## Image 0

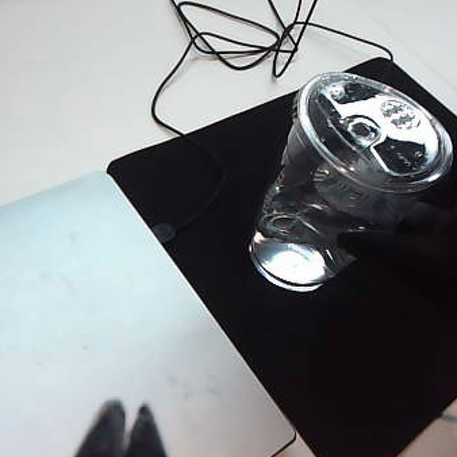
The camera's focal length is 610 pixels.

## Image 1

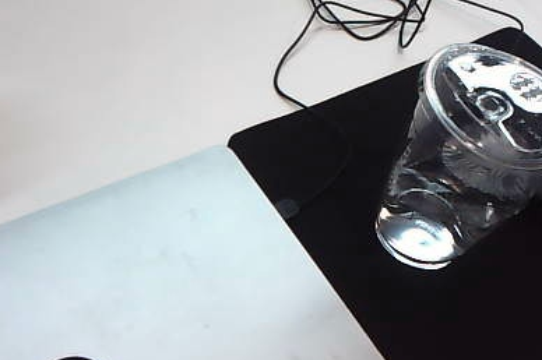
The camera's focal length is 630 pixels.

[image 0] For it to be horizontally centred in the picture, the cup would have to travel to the left.
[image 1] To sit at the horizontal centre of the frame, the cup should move left.
